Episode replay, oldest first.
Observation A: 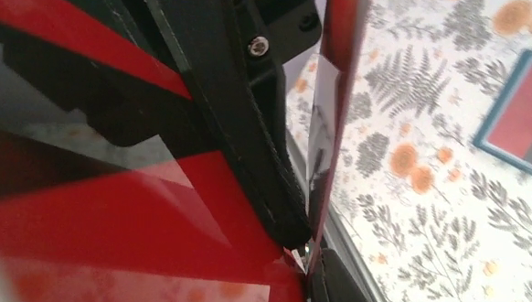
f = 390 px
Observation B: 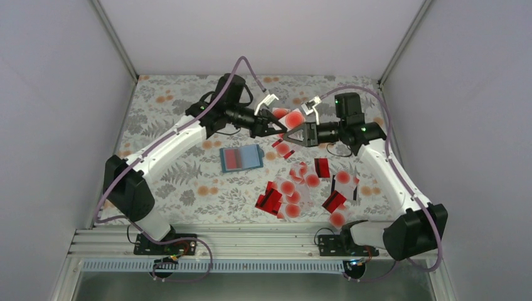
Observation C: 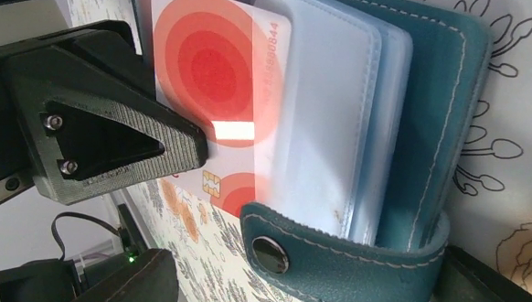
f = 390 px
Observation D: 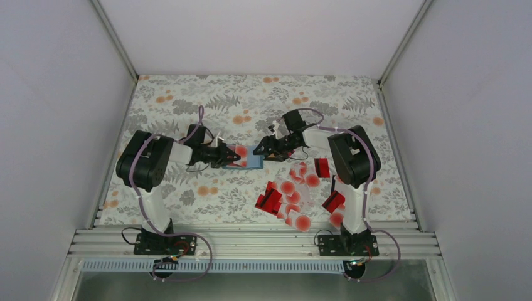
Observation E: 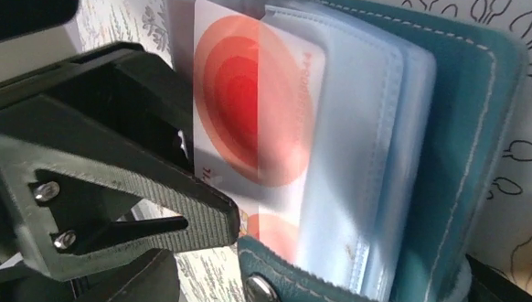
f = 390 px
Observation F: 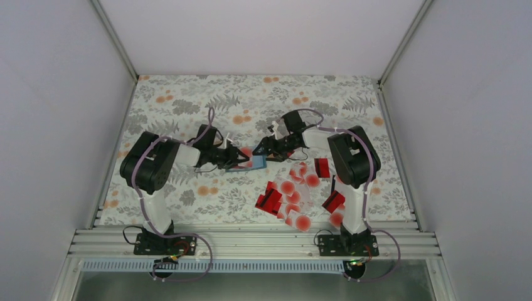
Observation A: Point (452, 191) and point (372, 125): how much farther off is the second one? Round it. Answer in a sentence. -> Point (372, 125) is farther from the camera than point (452, 191) by 14 centimetres.
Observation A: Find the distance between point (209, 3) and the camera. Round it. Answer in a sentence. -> Point (209, 3) sits 8 centimetres from the camera.
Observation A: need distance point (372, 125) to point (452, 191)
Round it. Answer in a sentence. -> The distance from point (372, 125) to point (452, 191) is 16 centimetres.
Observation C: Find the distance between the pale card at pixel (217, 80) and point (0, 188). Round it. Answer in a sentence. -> The actual distance between the pale card at pixel (217, 80) and point (0, 188) is close to 11 centimetres.
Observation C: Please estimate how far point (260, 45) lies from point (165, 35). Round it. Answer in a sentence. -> The straight-line distance between point (260, 45) and point (165, 35) is 4 centimetres.
